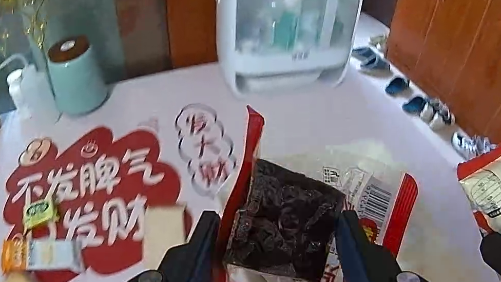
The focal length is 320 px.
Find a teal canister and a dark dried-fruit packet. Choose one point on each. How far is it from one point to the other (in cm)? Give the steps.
Teal canister: at (80, 90), depth ≈ 50.0 cm
Dark dried-fruit packet: at (286, 224), depth ≈ 11.0 cm
Difference across the image ≈ 38.0 cm
Depth difference = 50.0 − 11.0 = 39.0 cm
Total distance = √(difference across the image² + depth difference²) = √(38.0² + 39.0²) = 54.5 cm
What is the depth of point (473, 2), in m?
1.388
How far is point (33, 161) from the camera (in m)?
0.441
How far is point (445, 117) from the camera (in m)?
1.666
